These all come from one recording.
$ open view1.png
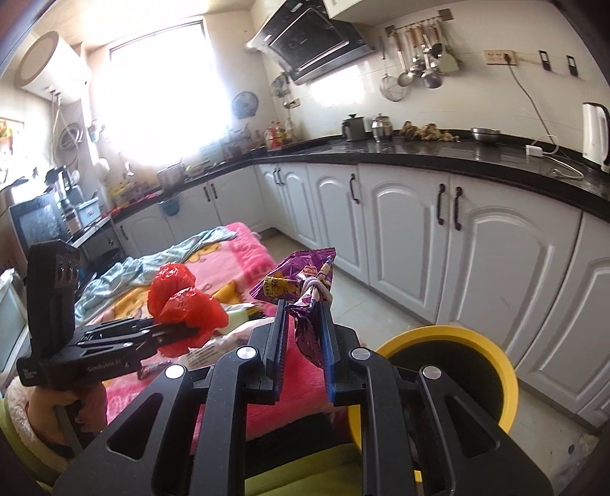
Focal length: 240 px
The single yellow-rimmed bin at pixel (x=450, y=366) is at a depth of 0.340 metres.
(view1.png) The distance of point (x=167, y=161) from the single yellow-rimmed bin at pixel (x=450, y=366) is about 2.452 metres.
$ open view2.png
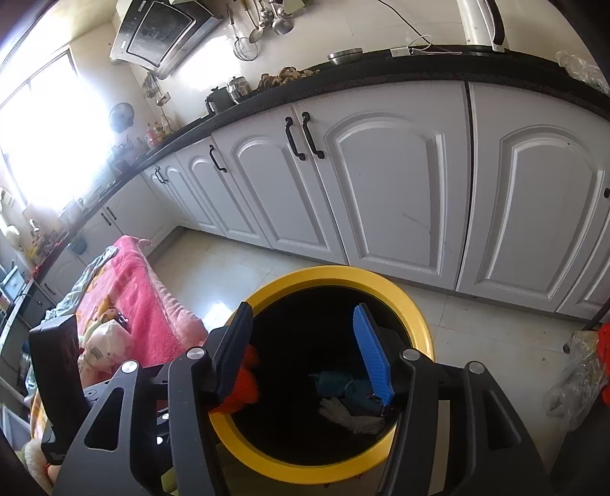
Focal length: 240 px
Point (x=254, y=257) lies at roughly 1.271 metres from the camera.
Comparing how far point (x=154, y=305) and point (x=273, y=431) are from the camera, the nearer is point (x=273, y=431).
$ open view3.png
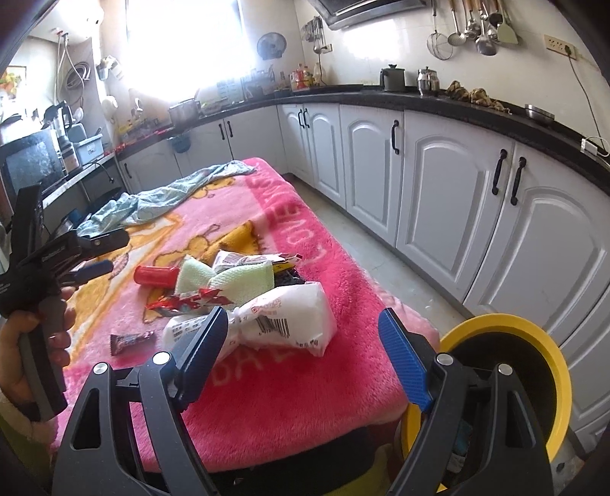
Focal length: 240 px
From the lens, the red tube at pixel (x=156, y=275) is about 0.301 metres away.
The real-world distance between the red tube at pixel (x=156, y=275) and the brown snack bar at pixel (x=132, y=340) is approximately 0.110 metres.
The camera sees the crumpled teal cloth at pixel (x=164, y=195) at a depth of 0.589 metres.
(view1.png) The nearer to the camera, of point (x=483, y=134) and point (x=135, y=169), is point (x=483, y=134).
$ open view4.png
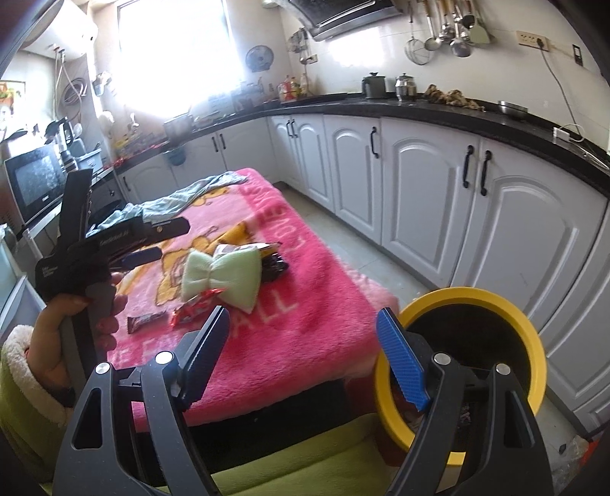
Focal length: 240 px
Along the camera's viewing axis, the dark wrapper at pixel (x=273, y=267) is 0.348 metres out.
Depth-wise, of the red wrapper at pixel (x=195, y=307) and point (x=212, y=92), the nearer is the red wrapper at pixel (x=195, y=307).
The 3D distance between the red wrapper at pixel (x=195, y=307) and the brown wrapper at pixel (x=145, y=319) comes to 0.101 metres.
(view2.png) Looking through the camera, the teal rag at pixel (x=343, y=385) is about 0.393 metres away.
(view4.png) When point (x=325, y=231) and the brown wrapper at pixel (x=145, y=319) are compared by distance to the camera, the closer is the brown wrapper at pixel (x=145, y=319).
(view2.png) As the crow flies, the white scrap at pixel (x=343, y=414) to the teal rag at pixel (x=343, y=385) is 0.061 metres.
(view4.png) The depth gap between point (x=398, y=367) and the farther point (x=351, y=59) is 1.153 metres.
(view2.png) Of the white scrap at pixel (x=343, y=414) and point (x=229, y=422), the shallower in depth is point (x=229, y=422).
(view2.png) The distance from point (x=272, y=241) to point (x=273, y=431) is 0.846 metres.
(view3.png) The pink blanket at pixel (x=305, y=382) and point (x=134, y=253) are 0.435 metres apart.
